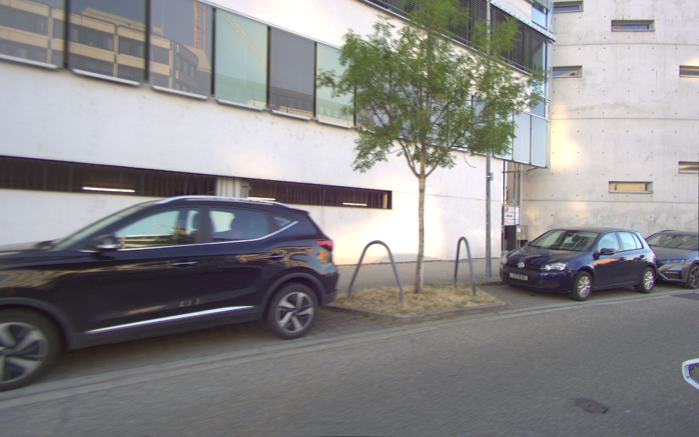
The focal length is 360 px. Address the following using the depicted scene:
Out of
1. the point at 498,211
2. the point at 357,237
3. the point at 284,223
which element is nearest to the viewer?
the point at 284,223

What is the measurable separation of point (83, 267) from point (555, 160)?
20030 mm

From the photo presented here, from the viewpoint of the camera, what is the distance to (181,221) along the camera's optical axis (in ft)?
16.3

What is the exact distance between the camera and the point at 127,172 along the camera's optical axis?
29.7ft

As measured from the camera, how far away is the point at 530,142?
653 inches

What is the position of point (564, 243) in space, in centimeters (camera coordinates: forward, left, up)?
(930, -550, -54)

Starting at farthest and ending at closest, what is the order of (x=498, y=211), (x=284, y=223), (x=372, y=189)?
(x=498, y=211) → (x=372, y=189) → (x=284, y=223)

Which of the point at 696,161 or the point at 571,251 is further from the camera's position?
the point at 696,161

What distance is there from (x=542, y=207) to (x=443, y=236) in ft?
26.8

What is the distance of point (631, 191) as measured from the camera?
17950 mm

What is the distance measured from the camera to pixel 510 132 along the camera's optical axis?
6628 millimetres

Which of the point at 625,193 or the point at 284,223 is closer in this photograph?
the point at 284,223

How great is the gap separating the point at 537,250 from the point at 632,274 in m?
2.69

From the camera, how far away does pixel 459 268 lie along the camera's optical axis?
1024cm

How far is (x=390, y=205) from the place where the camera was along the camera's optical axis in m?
11.9

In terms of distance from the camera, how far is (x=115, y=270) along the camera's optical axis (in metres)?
3.30

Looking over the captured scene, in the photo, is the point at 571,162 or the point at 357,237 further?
the point at 571,162

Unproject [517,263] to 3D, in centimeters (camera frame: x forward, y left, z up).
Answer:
(769, -355, -88)

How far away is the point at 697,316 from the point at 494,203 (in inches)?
367

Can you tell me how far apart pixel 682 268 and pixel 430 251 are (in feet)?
22.4

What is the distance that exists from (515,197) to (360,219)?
11014mm

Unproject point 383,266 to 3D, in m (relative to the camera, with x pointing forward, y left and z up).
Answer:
(10.03, -0.89, -1.23)

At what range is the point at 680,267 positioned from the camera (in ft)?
30.3
